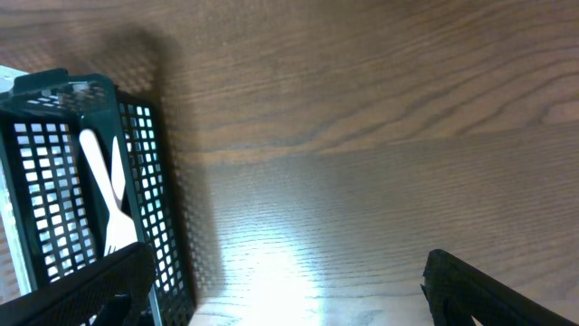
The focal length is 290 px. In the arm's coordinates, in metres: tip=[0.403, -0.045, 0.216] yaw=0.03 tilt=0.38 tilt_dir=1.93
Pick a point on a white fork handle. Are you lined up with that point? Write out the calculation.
White fork handle: pixel (89, 143)
Going straight down, the gripper lands at: (314, 179)
Gap right in the image ≈ -0.262 m
Gap up in the image ≈ 0.039 m
Image right, in the arm's axes = (cos(yaw), sin(yaw)) = (cos(0.03), sin(0.03)) = (1.000, 0.030)
Image up, in the arm's axes = (-sin(yaw), cos(yaw)) = (-0.030, 1.000)
Move = gap right × image right + gap up × image up = -0.262 × (1.000, 0.030) + 0.039 × (-0.030, 1.000) = (-0.263, 0.031) m
Goal = tip + move = (0.403, -0.045) + (-0.263, 0.031) = (0.140, -0.014) m
Length of the move = √((-0.263)² + 0.031²) = 0.265 m
Lined up (within 0.02 m)? 0.265 ≥ 0.02, so no
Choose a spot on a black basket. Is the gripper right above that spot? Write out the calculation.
Black basket: pixel (55, 104)
Going straight down, the gripper lands at: (314, 179)
Gap right in the image ≈ -0.260 m
Gap up in the image ≈ 0.078 m
Image right, in the arm's axes = (cos(yaw), sin(yaw)) = (cos(0.03), sin(0.03)) = (1.000, 0.030)
Image up, in the arm's axes = (-sin(yaw), cos(yaw)) = (-0.030, 1.000)
Move = gap right × image right + gap up × image up = -0.260 × (1.000, 0.030) + 0.078 × (-0.030, 1.000) = (-0.262, 0.070) m
Goal = tip + move = (0.403, -0.045) + (-0.262, 0.070) = (0.141, 0.025) m
Length of the move = √((-0.262)² + 0.070²) = 0.271 m
Lined up (within 0.02 m)? 0.271 ≥ 0.02, so no
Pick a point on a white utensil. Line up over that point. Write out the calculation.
White utensil: pixel (121, 234)
Going straight down, the gripper lands at: (314, 179)
Gap right in the image ≈ -0.221 m
Gap up in the image ≈ -0.065 m
Image right, in the arm's axes = (cos(yaw), sin(yaw)) = (cos(0.03), sin(0.03)) = (1.000, 0.030)
Image up, in the arm's axes = (-sin(yaw), cos(yaw)) = (-0.030, 1.000)
Move = gap right × image right + gap up × image up = -0.221 × (1.000, 0.030) + (-0.065) × (-0.030, 1.000) = (-0.219, -0.072) m
Goal = tip + move = (0.403, -0.045) + (-0.219, -0.072) = (0.184, -0.117) m
Length of the move = √((-0.219)² + (-0.072)²) = 0.231 m
Lined up before the move (within 0.02 m)? 0.231 ≥ 0.02, so no
